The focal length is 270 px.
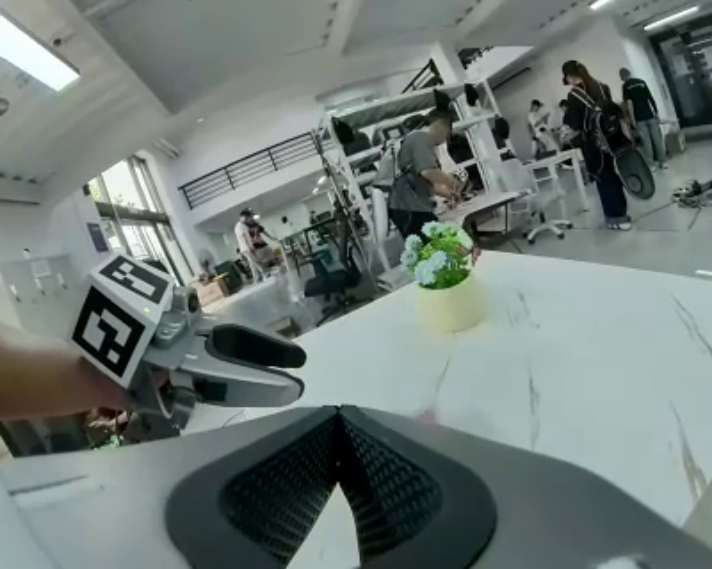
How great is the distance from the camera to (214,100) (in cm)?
223.7

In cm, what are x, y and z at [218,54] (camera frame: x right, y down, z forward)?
(-126.5, -214.2, 181.9)

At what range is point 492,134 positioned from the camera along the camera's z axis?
10.004 feet

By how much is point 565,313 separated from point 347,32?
307.0 centimetres

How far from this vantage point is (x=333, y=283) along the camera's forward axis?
2664mm

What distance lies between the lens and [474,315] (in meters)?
0.44

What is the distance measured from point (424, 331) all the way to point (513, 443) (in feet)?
0.92

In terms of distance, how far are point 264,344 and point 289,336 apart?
2488 mm

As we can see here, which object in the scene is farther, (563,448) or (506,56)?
(506,56)

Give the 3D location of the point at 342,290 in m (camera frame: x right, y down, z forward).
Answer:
(-0.136, 0.063, 2.735)

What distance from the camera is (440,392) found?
0.34 metres

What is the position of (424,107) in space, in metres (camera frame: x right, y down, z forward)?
(0.798, -2.008, 2.667)

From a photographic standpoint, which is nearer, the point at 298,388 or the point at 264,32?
the point at 298,388

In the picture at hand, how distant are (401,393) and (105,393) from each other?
34.6 cm

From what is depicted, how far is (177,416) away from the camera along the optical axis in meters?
0.20

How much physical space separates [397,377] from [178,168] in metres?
5.39

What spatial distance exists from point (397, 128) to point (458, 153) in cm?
109.9

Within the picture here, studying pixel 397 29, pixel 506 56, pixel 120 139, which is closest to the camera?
pixel 120 139

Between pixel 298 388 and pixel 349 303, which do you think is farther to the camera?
pixel 349 303

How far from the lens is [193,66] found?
1.80m

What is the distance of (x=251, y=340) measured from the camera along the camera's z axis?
0.845ft

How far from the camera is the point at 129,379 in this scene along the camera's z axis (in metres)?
0.15

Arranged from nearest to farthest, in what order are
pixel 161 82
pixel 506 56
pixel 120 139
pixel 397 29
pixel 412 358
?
pixel 412 358
pixel 161 82
pixel 120 139
pixel 397 29
pixel 506 56
